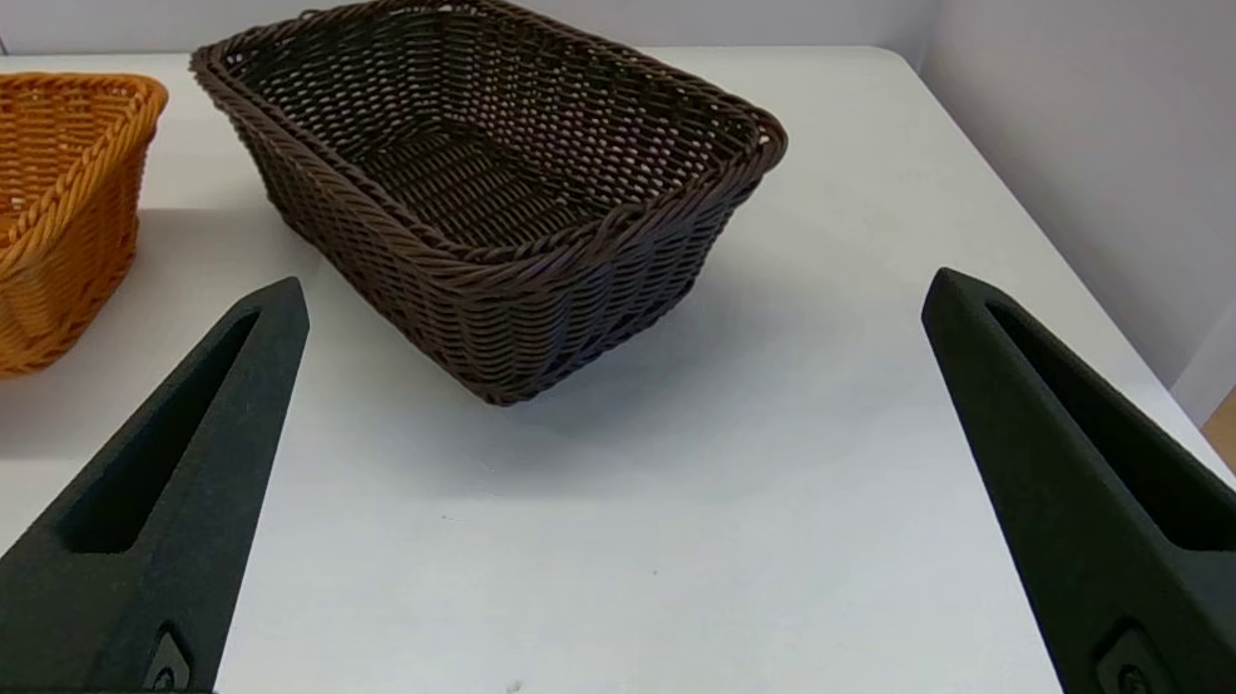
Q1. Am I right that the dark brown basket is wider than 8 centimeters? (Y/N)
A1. Y.

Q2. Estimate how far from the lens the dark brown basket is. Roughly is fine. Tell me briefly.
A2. Somewhere near 52 centimeters.

